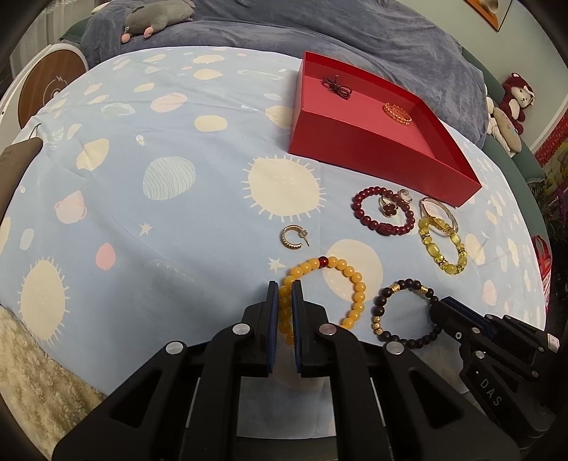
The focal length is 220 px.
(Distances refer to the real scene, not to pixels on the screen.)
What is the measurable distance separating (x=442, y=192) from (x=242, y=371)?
26.3 centimetres

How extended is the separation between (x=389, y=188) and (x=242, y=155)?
14.8 centimetres

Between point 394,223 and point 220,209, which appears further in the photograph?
point 394,223

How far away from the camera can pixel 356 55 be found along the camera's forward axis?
682 millimetres

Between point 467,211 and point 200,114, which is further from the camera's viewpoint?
point 467,211

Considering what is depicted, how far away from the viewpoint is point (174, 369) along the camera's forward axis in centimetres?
5.4

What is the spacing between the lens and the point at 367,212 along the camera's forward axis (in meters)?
0.181

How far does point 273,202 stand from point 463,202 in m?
0.246

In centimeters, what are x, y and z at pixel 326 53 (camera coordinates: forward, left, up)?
(64.8, -16.8, 70.8)

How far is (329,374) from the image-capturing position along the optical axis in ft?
0.219

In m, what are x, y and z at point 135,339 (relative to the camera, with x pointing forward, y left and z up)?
(0.094, 0.088, -0.064)

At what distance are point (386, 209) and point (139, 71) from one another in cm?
44.3

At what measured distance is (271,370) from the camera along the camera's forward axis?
0.220 feet

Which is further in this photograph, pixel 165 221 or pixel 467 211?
pixel 467 211

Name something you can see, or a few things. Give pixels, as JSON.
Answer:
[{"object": "yellow bead bracelet", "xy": [355, 279]}]

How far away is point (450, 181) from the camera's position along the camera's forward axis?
188 millimetres

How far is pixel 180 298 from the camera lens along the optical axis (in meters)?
0.114

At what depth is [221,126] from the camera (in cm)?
19.5
